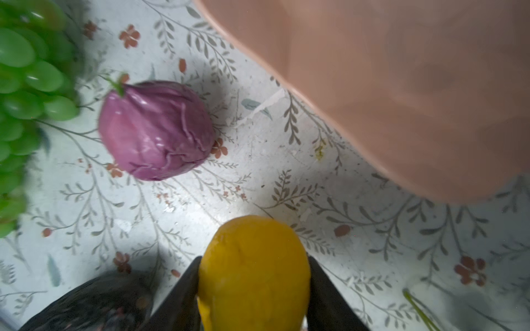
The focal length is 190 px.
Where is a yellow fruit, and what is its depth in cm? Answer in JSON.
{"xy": [254, 274], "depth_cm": 6.7}
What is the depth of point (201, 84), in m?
0.135
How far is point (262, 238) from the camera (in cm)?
7.5
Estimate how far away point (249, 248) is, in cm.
7.2
